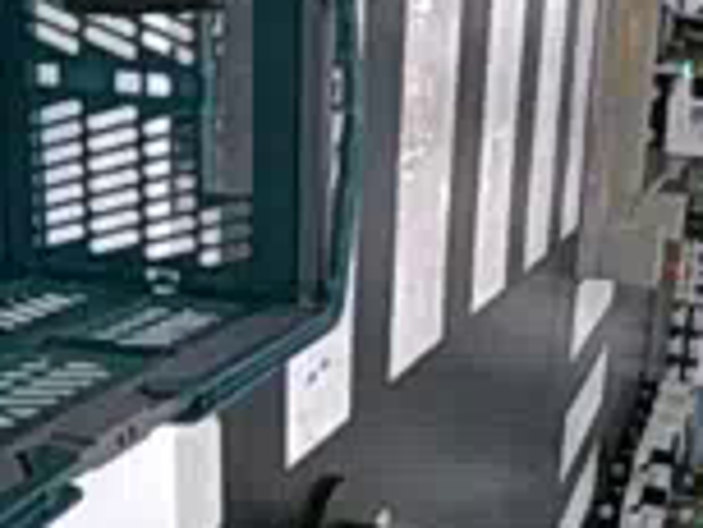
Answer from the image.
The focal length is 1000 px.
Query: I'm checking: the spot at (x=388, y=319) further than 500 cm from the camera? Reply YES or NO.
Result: NO
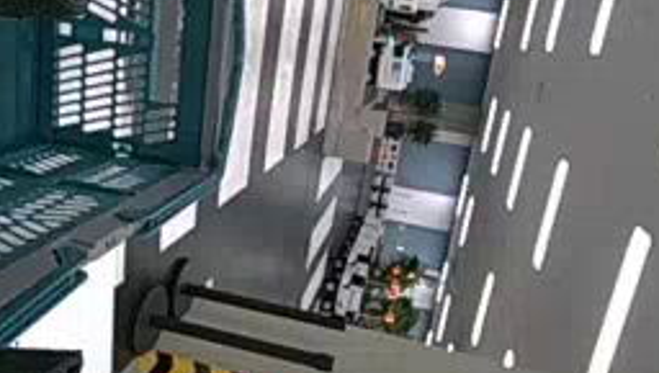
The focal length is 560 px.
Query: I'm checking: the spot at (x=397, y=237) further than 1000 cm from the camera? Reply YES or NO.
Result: YES
